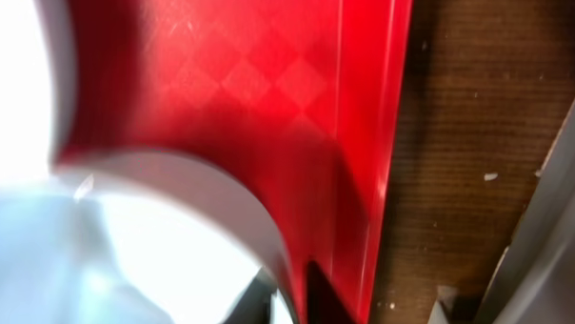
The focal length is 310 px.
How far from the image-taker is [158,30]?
0.10 metres

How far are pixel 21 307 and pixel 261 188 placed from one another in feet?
0.30

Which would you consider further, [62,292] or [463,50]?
[62,292]

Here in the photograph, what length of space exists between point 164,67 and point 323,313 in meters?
0.09

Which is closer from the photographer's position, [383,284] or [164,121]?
[164,121]

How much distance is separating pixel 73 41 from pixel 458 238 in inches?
6.03

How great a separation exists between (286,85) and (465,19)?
0.175ft

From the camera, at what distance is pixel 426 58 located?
89 millimetres

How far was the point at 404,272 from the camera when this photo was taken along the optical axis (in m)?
0.13

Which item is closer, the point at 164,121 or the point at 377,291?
the point at 164,121

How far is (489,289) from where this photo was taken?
0.13m

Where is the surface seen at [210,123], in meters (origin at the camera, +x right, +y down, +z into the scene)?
(-0.026, -0.013, 0.107)

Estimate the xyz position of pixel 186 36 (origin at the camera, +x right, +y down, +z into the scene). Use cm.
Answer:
(-3.1, -3.8, 9.5)

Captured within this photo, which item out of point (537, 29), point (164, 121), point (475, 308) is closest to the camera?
point (537, 29)

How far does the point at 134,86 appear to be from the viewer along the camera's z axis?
0.10 meters

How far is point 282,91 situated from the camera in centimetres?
9.9

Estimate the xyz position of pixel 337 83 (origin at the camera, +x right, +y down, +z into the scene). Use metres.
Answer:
(0.015, -0.024, 0.095)

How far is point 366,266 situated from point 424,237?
0.082 ft

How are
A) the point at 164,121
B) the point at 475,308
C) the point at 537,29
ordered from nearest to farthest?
1. the point at 537,29
2. the point at 164,121
3. the point at 475,308

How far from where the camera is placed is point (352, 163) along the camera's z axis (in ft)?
0.34

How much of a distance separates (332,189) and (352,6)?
2.36 inches

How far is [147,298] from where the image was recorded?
0.14 m

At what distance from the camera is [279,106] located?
0.332 ft
